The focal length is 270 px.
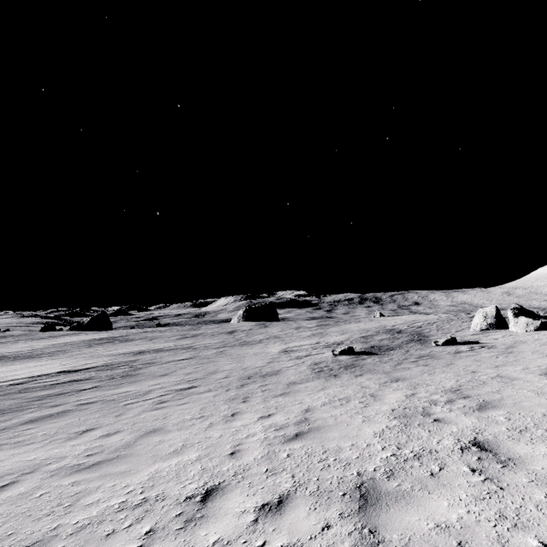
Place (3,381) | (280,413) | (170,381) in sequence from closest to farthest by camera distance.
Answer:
(280,413)
(170,381)
(3,381)

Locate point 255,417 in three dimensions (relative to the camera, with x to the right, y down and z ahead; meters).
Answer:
(-0.50, 3.94, 7.48)

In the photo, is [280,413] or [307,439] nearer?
[307,439]

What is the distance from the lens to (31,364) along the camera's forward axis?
82.8 ft

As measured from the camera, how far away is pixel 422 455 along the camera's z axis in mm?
4152

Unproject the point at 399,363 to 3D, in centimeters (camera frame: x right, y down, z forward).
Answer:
(630, 450, 1366)

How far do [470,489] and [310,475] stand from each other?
78.6 inches

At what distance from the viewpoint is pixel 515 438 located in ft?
14.1

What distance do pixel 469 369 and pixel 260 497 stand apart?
1019cm

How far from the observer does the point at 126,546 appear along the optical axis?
3.07m

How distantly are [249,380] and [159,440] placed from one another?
658 centimetres

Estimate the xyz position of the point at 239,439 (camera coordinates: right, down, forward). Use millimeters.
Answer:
(-734, 3616, 5949)

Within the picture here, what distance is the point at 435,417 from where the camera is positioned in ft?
18.8

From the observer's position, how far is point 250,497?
368 cm

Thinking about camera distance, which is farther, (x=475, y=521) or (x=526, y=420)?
(x=526, y=420)

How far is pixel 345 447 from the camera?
482 cm

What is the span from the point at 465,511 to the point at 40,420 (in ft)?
38.9

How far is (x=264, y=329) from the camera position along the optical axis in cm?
4825

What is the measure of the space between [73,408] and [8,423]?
5.77 feet

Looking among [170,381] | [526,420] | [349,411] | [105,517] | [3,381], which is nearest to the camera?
[105,517]

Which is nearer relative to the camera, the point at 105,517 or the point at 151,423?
the point at 105,517

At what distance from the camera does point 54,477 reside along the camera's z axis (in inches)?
201

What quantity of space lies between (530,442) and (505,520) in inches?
84.7
